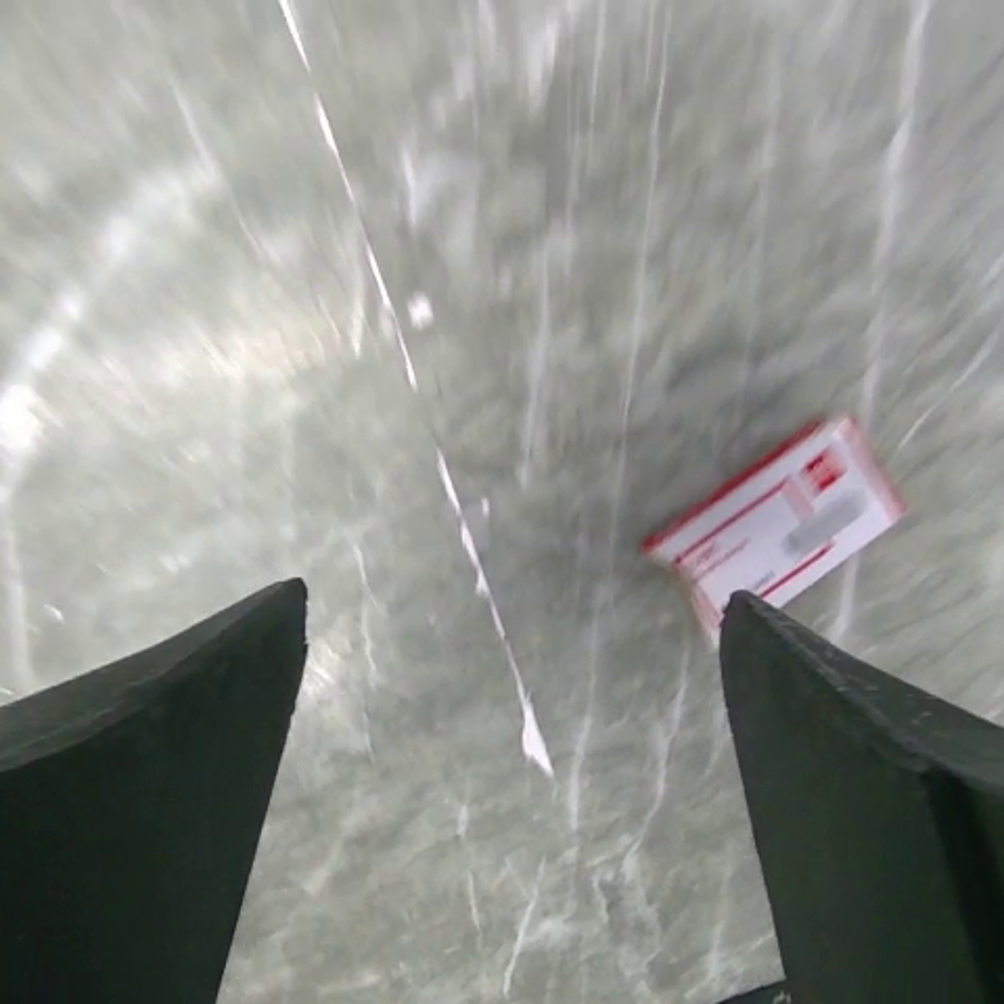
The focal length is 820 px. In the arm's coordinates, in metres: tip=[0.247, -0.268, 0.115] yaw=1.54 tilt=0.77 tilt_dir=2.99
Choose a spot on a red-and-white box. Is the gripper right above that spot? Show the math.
Red-and-white box: at (812, 500)
Where the gripper would land: (486, 525)
Offset right in the picture ≈ 0.098 m
Offset up in the picture ≈ 0.009 m
Picture right, in the arm's axes = (cos(yaw), sin(yaw)) = (cos(1.54), sin(1.54)) = (0.031, 1.000)
Picture up, in the arm's axes = (-sin(yaw), cos(yaw)) = (-1.000, 0.031)
Move = offset right × picture right + offset up × picture up = 0.098 × (0.031, 1.000) + 0.009 × (-1.000, 0.031) = (-0.006, 0.098) m
New position = tip + move = (0.247, -0.268) + (-0.006, 0.098) = (0.241, -0.170) m
Length of the move = √((-0.006)² + 0.098²) = 0.098 m
Lined up (within 0.02 m)? 0.098 ≥ 0.02, so no
